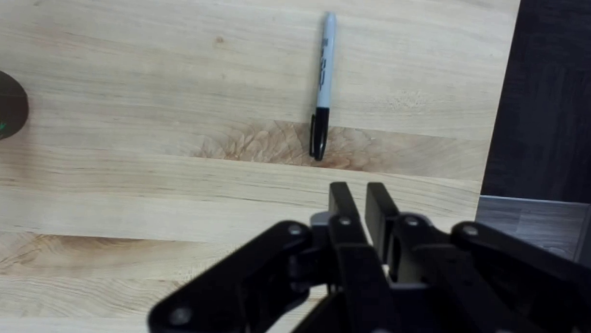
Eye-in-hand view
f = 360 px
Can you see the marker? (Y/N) Y.
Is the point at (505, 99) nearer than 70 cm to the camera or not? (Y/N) N.
